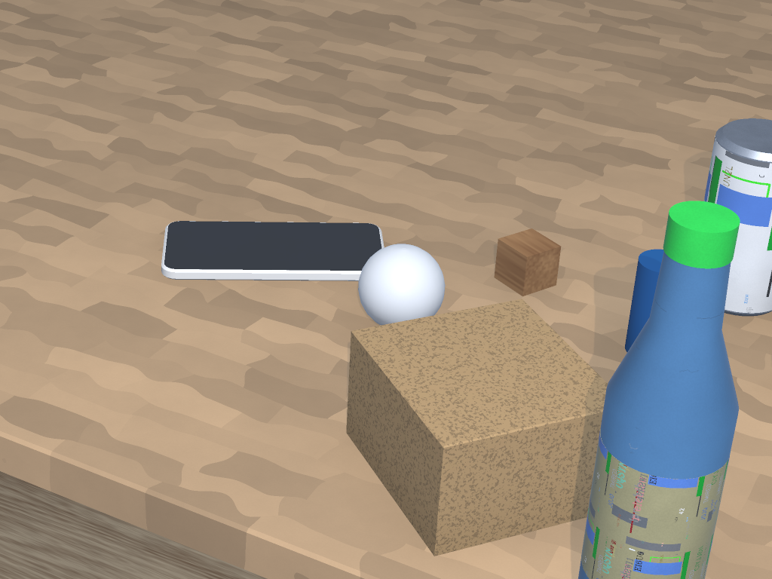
<question>For this photo, is the block seen at x=527, y=261 or the box seen at x=476, y=422 closer to the camera?</question>
<answer>The box.</answer>
<question>For this photo, is the spot at pixel x=367, y=223 or the ball seen at x=401, y=284 closer to the camera?</question>
<answer>The ball seen at x=401, y=284.</answer>
<question>For this photo, is the phone seen at x=268, y=250 or the spot at pixel x=207, y=512 closer to the camera?</question>
<answer>The spot at pixel x=207, y=512.</answer>
<question>For this photo, is the spot at pixel x=432, y=392 or the spot at pixel x=691, y=238 closer to the camera?</question>
<answer>The spot at pixel x=691, y=238.</answer>
<question>What's the z-distance of the spot at pixel x=581, y=497 from the camera? No need to be exact.</question>
<answer>817 millimetres.</answer>
<question>Depth to the spot at pixel x=442, y=421, please. No need to be exact.</question>
<answer>775 millimetres.</answer>
<question>Compute the depth of the spot at pixel x=662, y=577 in camera coordinates. No need to be exact.</question>
<answer>697 millimetres.</answer>
<question>Length of the straight line joining the ball seen at x=401, y=284 and the phone seen at x=268, y=250? No need to be exact.</question>
<answer>142 millimetres.</answer>
